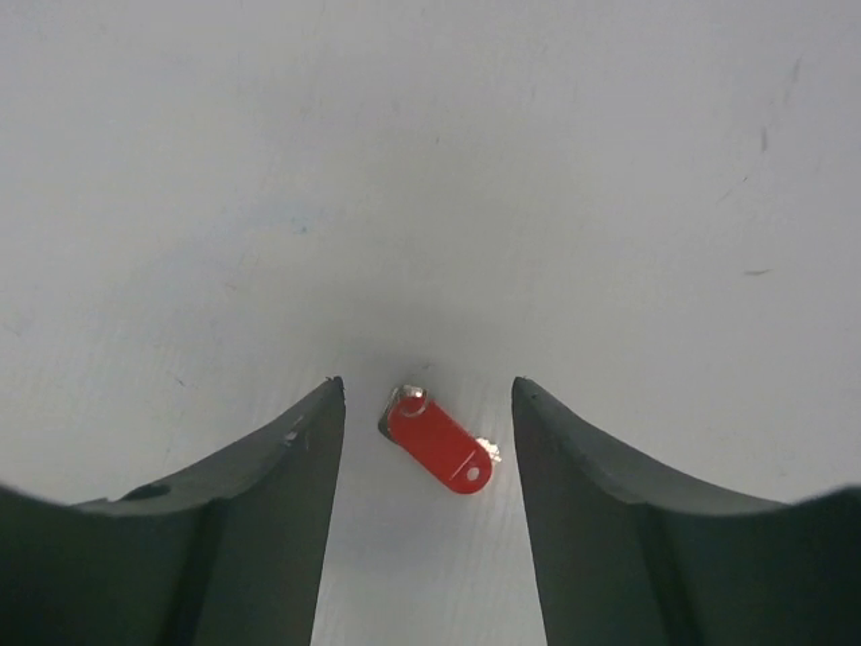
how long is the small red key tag 5 centimeters
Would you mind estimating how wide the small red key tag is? 2 centimeters
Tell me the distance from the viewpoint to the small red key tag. 21 centimeters
